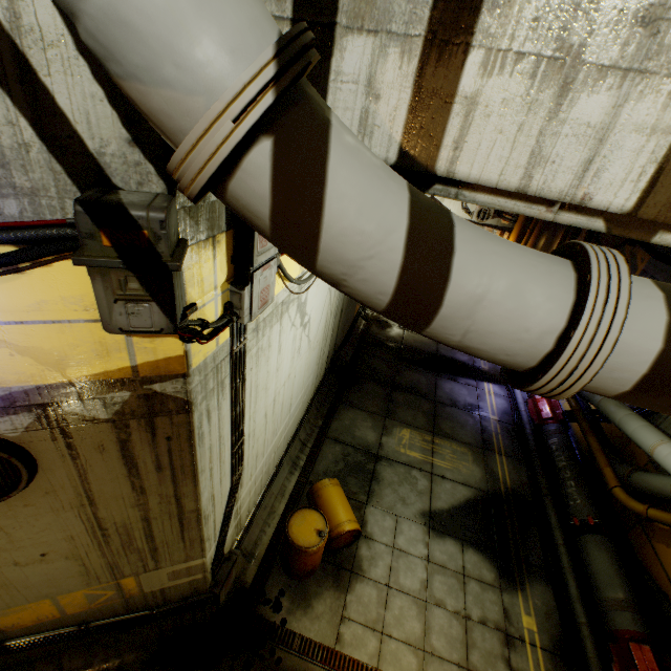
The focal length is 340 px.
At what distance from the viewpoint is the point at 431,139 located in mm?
1521

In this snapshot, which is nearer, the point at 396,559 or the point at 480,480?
the point at 396,559

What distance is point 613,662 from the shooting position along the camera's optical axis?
5.72m

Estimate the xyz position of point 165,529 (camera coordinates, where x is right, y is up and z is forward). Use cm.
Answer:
(-204, -233, 402)

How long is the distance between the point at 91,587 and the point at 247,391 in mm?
3081

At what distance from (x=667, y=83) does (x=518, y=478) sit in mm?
10137

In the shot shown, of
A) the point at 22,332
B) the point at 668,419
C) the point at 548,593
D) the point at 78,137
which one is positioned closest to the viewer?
the point at 78,137

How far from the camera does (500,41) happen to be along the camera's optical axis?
1306mm

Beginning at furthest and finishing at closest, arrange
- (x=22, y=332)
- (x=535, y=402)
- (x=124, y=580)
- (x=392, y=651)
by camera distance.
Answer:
1. (x=535, y=402)
2. (x=392, y=651)
3. (x=124, y=580)
4. (x=22, y=332)

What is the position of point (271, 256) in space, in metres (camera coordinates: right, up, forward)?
(-0.65, 0.80, 3.39)

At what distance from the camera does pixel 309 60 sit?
0.97 metres

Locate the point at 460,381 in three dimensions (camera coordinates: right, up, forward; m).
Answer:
(4.72, -1.72, 12.65)

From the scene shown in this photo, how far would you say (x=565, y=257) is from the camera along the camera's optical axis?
4.46ft

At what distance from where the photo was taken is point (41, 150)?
5.97ft

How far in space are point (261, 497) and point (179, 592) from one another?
6.66ft

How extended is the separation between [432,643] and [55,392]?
7.15 meters

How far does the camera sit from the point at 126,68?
0.91 m

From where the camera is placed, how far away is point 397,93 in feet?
4.84

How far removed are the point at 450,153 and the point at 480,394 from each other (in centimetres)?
1200

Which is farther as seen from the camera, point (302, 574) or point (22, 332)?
point (302, 574)

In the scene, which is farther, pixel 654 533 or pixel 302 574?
pixel 654 533

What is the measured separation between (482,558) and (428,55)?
8.89 m

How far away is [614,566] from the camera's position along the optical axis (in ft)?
22.3
